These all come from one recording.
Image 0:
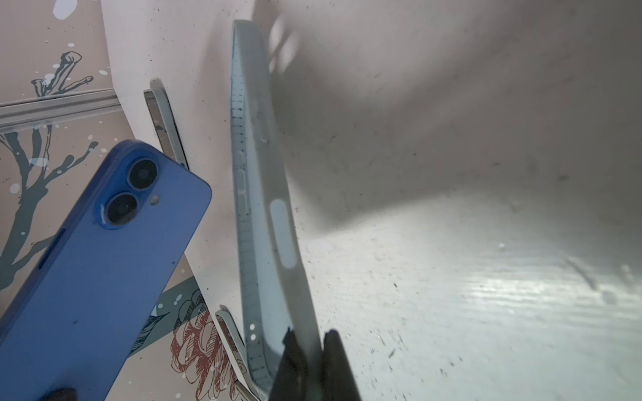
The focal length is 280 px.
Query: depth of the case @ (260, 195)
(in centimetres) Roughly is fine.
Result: about 10 cm
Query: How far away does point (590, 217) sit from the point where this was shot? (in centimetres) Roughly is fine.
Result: about 8 cm
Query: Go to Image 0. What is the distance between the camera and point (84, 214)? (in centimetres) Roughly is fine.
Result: about 12 cm
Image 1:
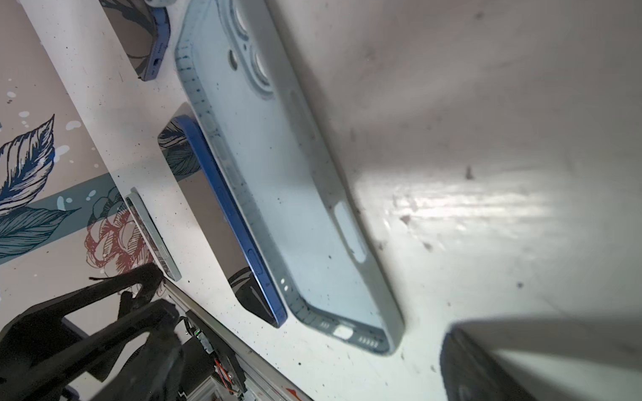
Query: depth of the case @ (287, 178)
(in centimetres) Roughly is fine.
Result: about 12 cm
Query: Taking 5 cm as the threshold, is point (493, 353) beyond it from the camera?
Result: yes
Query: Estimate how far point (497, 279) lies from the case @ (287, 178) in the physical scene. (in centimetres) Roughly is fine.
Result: about 8 cm
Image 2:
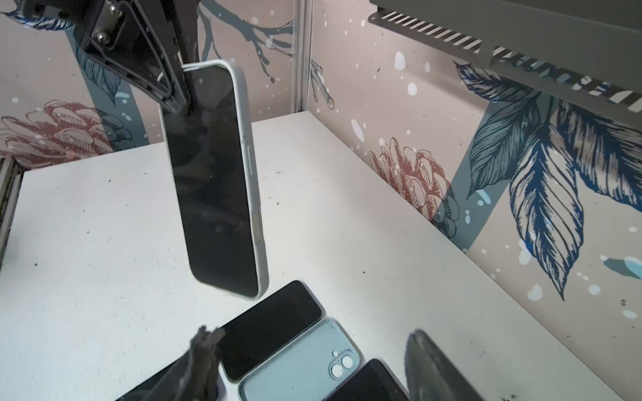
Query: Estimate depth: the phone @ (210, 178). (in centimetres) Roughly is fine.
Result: about 19 cm
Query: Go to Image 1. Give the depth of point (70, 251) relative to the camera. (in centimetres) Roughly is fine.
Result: about 60 cm
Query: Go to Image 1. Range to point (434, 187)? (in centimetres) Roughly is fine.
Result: about 8 cm
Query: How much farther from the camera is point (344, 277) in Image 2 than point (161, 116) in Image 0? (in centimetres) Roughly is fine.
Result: 14 cm
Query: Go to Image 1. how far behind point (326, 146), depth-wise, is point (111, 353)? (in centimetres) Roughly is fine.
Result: about 4 cm
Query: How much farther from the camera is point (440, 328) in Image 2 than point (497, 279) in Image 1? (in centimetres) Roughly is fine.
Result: 36 cm
